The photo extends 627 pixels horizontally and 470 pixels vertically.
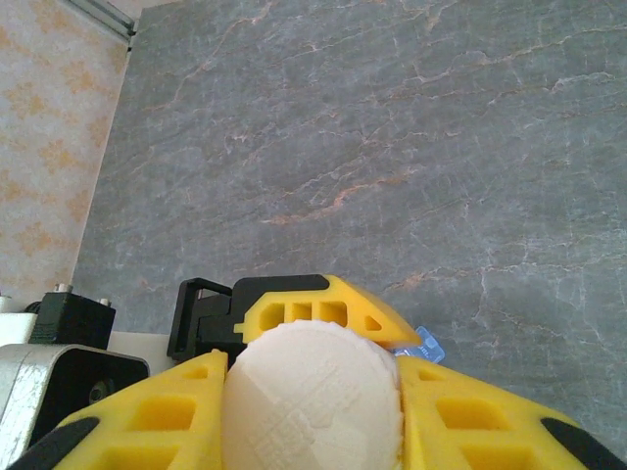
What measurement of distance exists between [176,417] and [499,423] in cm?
5.9

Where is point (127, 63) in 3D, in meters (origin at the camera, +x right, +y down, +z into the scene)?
(-0.320, -0.284, 0.640)

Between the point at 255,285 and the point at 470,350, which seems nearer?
the point at 255,285

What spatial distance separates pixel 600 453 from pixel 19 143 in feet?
2.502

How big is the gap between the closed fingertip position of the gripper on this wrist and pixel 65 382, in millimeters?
66

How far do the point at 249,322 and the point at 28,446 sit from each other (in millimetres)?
72

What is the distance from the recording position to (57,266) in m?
0.669

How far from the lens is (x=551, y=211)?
0.306m

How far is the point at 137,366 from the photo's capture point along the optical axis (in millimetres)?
124

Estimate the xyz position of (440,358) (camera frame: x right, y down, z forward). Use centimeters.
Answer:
(9.3, 9.7, 29.0)

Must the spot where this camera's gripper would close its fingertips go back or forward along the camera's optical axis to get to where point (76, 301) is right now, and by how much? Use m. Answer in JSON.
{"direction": "forward", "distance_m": 0.025}

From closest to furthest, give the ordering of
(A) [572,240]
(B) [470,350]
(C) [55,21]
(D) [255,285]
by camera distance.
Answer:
(D) [255,285]
(A) [572,240]
(B) [470,350]
(C) [55,21]

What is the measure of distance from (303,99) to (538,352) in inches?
13.63

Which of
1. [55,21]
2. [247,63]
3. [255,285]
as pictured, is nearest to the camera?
[255,285]

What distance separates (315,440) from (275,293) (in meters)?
0.076

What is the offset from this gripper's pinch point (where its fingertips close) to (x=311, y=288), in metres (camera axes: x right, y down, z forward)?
(-0.003, -0.014, 0.051)

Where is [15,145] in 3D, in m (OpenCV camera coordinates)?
(-0.472, -0.135, 0.593)

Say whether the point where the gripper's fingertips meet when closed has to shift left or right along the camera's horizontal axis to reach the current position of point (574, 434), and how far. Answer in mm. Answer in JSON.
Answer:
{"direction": "right", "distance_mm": 40}

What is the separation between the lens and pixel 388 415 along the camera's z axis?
2.96 inches

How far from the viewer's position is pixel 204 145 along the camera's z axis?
0.515 meters

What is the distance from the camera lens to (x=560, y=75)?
31.8cm

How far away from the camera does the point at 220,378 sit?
3.07 inches

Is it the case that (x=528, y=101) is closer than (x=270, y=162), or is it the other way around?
(x=528, y=101)

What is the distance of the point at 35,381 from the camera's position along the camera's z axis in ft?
0.308

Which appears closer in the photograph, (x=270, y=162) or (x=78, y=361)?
(x=78, y=361)

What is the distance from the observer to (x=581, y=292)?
288 millimetres

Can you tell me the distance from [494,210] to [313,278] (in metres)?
0.240
